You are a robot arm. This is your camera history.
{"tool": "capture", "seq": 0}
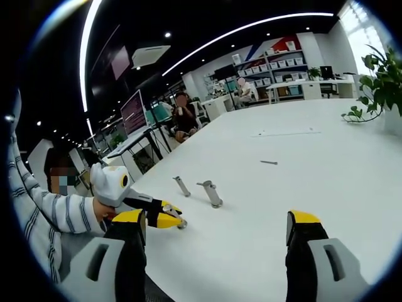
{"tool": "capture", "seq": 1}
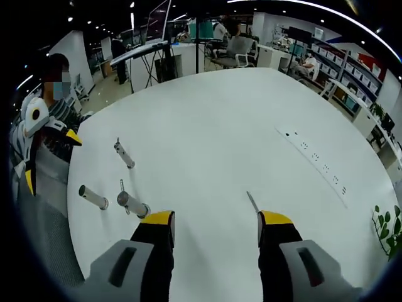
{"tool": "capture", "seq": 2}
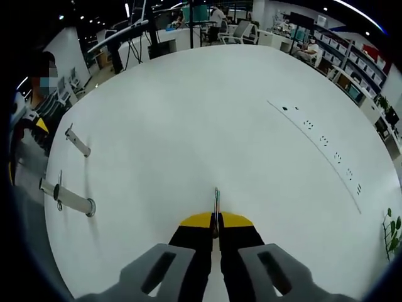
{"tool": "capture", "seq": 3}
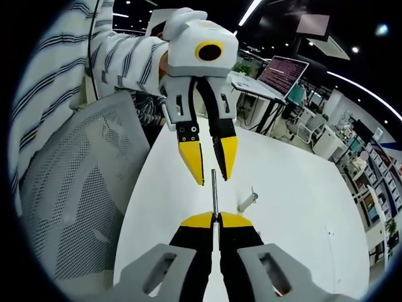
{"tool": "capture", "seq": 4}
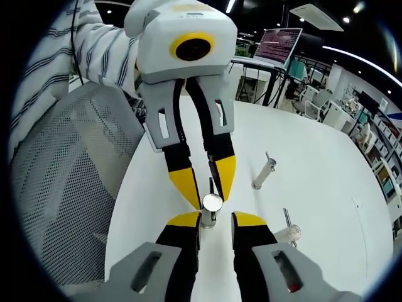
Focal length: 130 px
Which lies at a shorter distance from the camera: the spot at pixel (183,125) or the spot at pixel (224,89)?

spot at pixel (224,89)

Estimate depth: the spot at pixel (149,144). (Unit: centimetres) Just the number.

25.9

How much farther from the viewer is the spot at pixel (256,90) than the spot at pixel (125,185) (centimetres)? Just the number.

168.7

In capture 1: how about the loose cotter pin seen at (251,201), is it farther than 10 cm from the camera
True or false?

True.

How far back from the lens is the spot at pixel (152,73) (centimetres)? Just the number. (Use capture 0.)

384.5

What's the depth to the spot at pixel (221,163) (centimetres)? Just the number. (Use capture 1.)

24.0

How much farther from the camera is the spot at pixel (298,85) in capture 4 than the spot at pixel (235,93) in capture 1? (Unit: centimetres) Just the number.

241.2

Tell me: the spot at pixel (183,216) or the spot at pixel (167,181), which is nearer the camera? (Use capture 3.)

spot at pixel (183,216)

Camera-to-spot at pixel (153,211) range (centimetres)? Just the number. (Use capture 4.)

16.4

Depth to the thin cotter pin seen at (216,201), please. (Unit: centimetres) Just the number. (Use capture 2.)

12.7

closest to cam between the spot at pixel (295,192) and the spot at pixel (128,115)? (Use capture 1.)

spot at pixel (295,192)

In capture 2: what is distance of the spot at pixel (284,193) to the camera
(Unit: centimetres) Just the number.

13.2

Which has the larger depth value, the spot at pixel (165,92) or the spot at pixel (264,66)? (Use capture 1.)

spot at pixel (264,66)

